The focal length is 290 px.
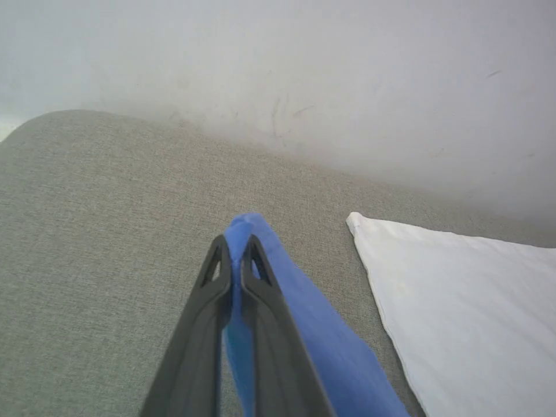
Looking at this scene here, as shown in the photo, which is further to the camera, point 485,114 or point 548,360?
point 485,114

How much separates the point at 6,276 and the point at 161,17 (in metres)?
0.338

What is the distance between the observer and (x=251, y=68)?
383 mm

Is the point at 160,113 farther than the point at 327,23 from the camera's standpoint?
Yes

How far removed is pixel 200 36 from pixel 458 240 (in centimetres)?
41.6

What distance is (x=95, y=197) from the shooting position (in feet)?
0.879

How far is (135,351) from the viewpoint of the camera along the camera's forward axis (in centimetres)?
19.9

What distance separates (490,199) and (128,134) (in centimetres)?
56.8

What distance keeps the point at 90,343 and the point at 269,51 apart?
0.366 metres

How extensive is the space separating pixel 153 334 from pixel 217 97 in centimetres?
34.0

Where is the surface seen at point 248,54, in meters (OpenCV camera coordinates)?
(-0.040, -0.203, 0.369)

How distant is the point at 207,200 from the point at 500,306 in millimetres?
330

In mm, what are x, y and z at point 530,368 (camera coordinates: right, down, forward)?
(234, 149, 285)

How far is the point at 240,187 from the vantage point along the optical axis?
327mm

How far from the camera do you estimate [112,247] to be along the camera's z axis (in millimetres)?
241

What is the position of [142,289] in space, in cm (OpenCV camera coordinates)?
(-11.1, 6.7, 22.6)

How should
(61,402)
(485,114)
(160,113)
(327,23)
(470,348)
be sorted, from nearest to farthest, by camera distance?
1. (61,402)
2. (470,348)
3. (327,23)
4. (485,114)
5. (160,113)

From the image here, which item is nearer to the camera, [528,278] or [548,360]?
[548,360]

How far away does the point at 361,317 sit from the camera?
26.6 cm

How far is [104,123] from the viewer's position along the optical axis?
34.2 cm

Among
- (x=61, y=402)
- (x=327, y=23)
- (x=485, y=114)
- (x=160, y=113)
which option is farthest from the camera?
(x=160, y=113)

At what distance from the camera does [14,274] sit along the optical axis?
0.682ft

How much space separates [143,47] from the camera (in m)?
0.375
